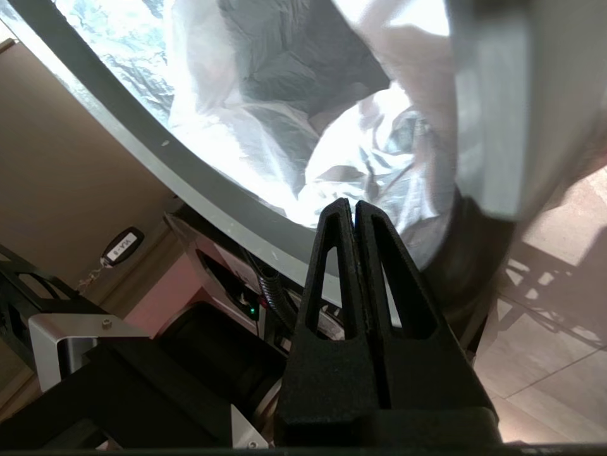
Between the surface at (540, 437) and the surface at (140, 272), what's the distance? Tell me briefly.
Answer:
The surface at (540, 437) and the surface at (140, 272) are 122.7cm apart.
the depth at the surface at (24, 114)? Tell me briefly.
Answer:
The surface at (24, 114) sits 125.3cm from the camera.
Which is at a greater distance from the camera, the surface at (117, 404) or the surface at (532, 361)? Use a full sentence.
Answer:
Between the surface at (117, 404) and the surface at (532, 361), the more distant from the lens is the surface at (532, 361).
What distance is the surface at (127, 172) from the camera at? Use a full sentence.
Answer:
The range from the camera to the surface at (127, 172) is 128.2cm.
